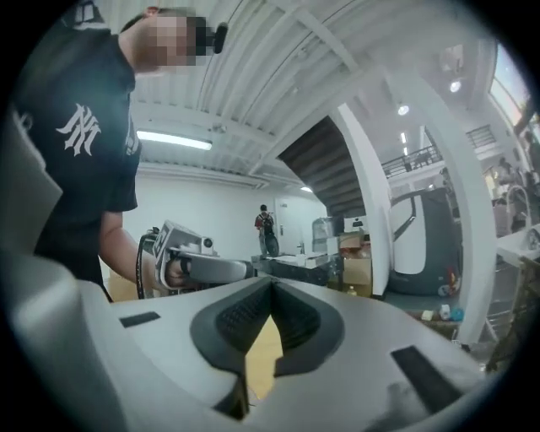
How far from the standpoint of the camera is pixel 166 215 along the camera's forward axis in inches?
91.66

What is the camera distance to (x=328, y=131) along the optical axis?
1.735 m

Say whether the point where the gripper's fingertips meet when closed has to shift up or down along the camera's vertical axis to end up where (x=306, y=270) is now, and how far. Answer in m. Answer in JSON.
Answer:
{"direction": "down", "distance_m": 0.337}

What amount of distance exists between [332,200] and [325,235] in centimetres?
113.3

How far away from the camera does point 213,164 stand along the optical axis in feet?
9.257

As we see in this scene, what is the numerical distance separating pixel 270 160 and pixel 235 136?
0.844 meters

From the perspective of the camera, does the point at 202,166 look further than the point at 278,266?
Yes

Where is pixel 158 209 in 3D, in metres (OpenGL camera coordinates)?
(-2.357, 0.118, -2.245)

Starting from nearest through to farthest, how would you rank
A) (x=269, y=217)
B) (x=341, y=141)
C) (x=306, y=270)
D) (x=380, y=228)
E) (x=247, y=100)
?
(x=306, y=270) < (x=380, y=228) < (x=247, y=100) < (x=341, y=141) < (x=269, y=217)

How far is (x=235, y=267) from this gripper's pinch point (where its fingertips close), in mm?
50

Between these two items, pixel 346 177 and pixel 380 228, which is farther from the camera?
pixel 346 177

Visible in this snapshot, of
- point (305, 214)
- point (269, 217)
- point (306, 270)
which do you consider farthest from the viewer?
point (305, 214)

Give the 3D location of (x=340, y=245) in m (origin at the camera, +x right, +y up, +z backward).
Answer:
(1.047, -0.436, -1.699)

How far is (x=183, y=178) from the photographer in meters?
2.576

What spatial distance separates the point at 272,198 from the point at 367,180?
9.980 ft

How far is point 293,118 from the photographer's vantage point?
1673 millimetres

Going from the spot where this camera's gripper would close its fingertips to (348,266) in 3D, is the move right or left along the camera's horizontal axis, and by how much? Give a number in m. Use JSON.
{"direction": "right", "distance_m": 0.839}

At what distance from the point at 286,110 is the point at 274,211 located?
2735 millimetres

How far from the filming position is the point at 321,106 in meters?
1.294

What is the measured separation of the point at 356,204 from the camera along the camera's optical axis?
107.61 inches

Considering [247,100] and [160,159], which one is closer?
[247,100]

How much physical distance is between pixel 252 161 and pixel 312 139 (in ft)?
4.493

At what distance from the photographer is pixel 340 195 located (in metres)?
2.748

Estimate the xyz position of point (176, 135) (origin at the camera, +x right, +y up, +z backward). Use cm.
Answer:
(-130.2, 113.4, -141.6)

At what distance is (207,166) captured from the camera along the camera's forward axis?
2884 millimetres

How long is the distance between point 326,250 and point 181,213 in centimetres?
309.1

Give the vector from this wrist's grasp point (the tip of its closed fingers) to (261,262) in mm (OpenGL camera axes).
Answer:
(-66, -484, -1284)
